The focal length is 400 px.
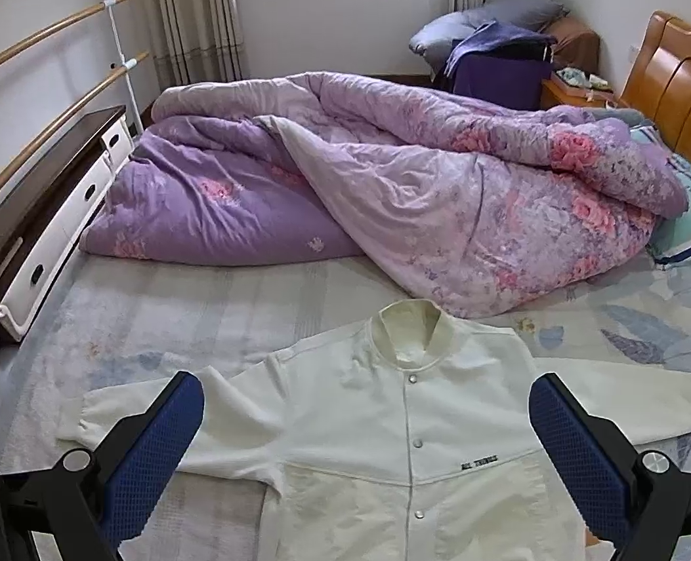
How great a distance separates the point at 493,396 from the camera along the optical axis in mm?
683

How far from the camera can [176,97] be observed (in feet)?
4.178

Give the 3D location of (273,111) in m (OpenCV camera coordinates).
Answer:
(-0.243, -0.557, 1.239)

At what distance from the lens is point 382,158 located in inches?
37.86

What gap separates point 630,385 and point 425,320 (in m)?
0.466

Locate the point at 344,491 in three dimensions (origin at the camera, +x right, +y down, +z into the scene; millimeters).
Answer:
(-5, 337, 577)

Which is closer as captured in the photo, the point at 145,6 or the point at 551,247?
the point at 551,247

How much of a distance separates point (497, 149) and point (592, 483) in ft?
3.271

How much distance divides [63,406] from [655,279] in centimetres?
144.2

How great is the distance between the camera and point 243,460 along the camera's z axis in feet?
2.043

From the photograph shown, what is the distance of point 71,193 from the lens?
1.665m

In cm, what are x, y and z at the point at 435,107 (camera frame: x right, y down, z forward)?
(26.0, -50.7, 107.9)

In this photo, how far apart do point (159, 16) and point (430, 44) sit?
7.245 ft

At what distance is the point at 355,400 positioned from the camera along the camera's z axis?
0.696m

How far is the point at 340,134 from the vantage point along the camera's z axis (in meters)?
1.207

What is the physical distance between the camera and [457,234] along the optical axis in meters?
0.849

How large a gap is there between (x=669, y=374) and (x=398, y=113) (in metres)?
1.027

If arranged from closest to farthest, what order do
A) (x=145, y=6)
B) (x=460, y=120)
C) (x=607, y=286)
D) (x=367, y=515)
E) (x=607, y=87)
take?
1. (x=367, y=515)
2. (x=607, y=286)
3. (x=460, y=120)
4. (x=607, y=87)
5. (x=145, y=6)

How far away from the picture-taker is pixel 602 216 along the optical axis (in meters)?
0.782

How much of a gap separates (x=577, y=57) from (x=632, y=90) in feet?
2.151

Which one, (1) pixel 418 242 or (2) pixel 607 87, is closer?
(1) pixel 418 242

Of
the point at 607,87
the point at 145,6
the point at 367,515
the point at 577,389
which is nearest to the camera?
the point at 367,515

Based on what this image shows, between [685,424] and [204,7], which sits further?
[204,7]
